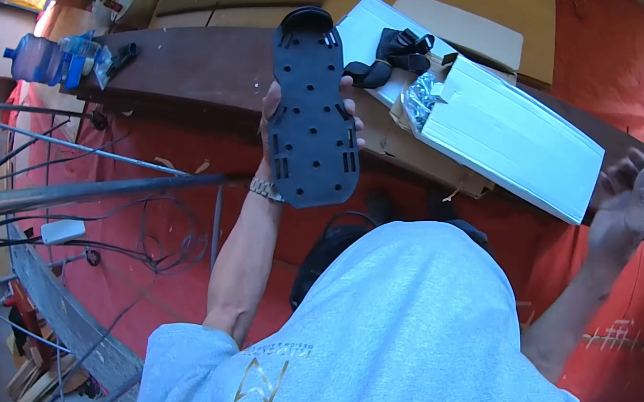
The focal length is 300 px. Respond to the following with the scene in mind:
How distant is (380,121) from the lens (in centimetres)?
49.2

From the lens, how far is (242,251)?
1.431 ft

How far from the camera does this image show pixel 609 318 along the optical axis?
110.4 centimetres

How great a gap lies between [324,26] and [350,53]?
7.6 centimetres

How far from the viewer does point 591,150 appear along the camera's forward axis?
344 millimetres

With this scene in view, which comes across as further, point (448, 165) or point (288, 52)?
point (448, 165)

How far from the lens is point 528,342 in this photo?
0.336 m

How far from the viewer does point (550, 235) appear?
1200 mm

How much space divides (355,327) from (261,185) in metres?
0.270

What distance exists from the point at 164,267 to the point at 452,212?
1.232 metres

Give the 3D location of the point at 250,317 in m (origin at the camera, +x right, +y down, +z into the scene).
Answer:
(-0.119, 0.183, 0.441)

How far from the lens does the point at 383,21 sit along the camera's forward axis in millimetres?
442

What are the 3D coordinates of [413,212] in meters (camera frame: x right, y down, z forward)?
(0.438, 0.057, 1.398)

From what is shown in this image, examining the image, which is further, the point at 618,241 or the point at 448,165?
the point at 448,165

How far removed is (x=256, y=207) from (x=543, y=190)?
1.476 ft

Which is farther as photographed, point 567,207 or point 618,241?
point 567,207

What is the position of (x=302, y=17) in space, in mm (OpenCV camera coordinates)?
(-39, -273, 388)

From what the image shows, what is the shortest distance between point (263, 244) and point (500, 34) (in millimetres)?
583

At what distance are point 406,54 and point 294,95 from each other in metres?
0.187

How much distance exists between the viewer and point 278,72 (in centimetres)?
39.9

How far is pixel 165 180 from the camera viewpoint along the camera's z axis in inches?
28.90
